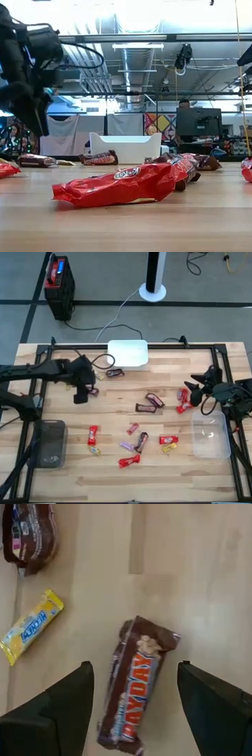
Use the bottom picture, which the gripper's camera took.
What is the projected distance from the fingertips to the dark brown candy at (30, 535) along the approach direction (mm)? about 81 mm
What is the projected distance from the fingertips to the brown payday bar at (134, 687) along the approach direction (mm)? about 30 mm
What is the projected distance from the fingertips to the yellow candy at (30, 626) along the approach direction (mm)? about 69 mm
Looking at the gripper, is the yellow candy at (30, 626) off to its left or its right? left
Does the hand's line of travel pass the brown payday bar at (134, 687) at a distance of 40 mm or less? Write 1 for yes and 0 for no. 1
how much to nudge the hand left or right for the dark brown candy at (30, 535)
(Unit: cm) 7.3 cm to the left
